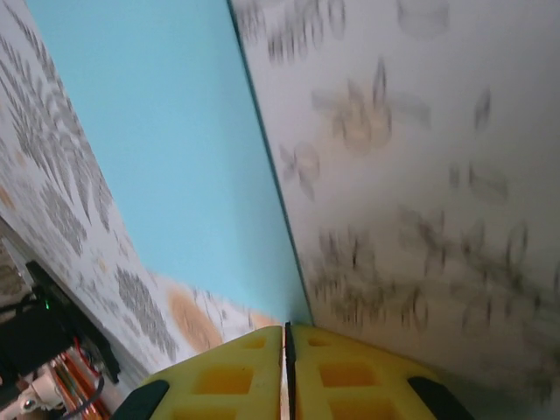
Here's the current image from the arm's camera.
**Question:** Please tell me the depth of the spot at (64, 155) as seen from the camera. Measure in inches.
**Answer:** 6.5 inches

**Question:** Could you tell me how far apart the spot at (64, 155) and the spot at (453, 347) really are? Measure in inches.
**Answer:** 7.0 inches

**Question:** I need to know: is the spot at (202, 130) over 2.3 inches from the camera? True or false?
**Answer:** true

